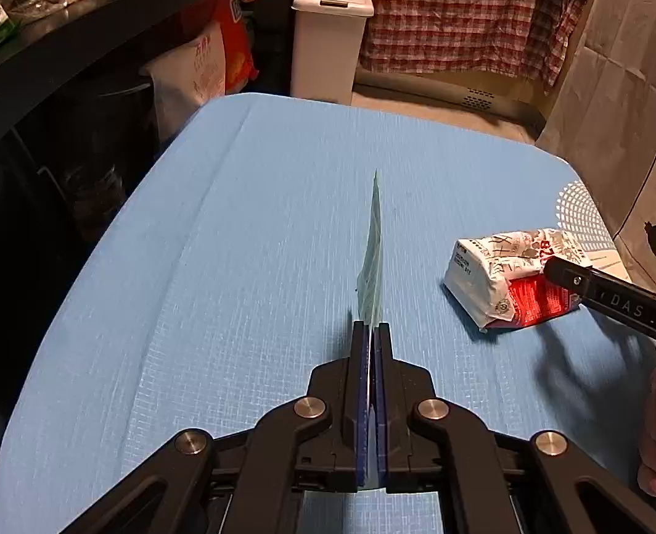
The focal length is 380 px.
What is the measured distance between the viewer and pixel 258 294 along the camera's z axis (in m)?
0.25

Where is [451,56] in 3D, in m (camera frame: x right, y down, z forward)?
(0.360, -0.630, 0.969)

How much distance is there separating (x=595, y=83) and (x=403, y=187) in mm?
802

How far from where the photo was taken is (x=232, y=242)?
0.27 metres

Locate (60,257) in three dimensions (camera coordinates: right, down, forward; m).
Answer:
(-0.315, -0.004, 0.364)

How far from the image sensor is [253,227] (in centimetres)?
28.3

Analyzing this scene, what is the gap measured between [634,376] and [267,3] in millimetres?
1130

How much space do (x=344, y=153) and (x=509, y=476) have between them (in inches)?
13.12

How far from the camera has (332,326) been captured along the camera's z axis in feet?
0.78

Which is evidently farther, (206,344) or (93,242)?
(93,242)

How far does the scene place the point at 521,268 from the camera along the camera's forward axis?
0.813 feet

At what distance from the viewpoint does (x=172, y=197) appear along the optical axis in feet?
0.96

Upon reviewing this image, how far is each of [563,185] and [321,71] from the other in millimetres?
711

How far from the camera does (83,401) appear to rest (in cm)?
18.1

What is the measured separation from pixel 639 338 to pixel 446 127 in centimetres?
32.0

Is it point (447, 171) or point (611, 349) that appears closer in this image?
point (611, 349)

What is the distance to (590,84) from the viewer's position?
2.368ft

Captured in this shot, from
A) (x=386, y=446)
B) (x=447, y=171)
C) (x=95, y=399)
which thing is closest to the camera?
(x=386, y=446)

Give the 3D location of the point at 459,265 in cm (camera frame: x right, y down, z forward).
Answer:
(8.7, -0.1, 24.3)

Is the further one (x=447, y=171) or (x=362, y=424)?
(x=447, y=171)

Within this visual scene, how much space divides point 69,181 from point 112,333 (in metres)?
0.28

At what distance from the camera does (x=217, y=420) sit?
0.624 feet

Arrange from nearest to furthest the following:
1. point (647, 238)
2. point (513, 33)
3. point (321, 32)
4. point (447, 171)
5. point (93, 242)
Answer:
point (447, 171) → point (93, 242) → point (647, 238) → point (321, 32) → point (513, 33)
